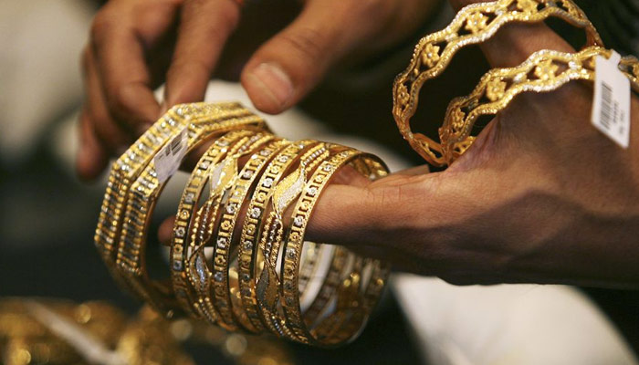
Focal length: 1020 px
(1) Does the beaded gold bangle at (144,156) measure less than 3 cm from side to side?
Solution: No
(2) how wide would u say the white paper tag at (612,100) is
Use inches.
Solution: About 0.4 in
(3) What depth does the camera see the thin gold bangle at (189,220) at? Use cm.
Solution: About 30.3 cm
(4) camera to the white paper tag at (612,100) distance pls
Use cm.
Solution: About 25.9 cm
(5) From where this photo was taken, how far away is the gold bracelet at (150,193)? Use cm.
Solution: About 30.7 cm
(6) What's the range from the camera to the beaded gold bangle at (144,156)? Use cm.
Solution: About 31.4 cm
